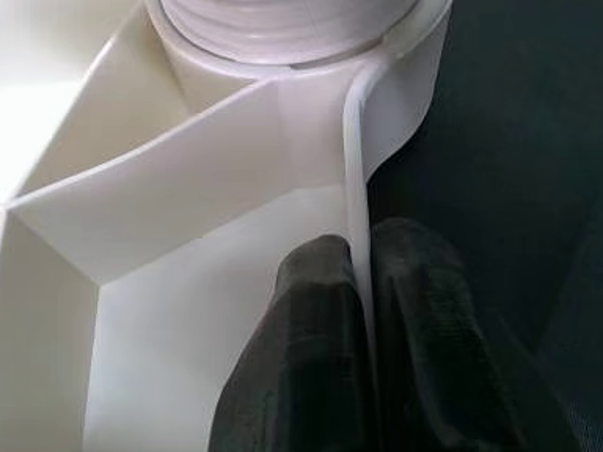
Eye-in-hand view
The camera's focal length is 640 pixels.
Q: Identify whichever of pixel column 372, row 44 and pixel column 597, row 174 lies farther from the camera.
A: Pixel column 597, row 174.
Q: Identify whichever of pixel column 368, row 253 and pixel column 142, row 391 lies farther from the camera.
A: Pixel column 142, row 391.
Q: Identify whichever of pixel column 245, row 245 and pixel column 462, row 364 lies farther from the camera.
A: Pixel column 245, row 245.
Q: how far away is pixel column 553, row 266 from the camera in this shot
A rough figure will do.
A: 134 millimetres.
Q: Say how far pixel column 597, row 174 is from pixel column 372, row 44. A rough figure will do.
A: 65 millimetres.
